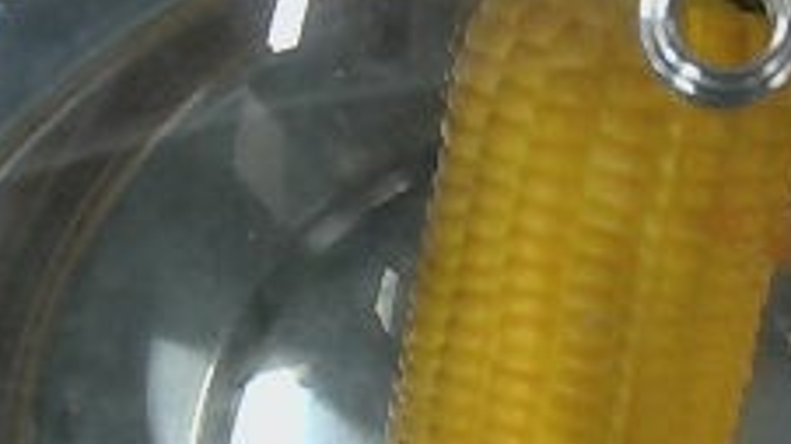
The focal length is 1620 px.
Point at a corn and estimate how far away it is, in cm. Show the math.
Pixel: (610, 218)
Endpoints: (410, 331), (745, 390)
Apparent size = √((745 - 410)² + (390 - 331)²) = 340 px
Real size ≈ 4.8 cm
Distance from the camera = focal length · real size / apparent size = 1620 · 4.8 / 340 = 22.9 cm
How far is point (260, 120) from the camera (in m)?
0.232
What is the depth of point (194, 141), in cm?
22.6
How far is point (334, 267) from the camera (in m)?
0.272
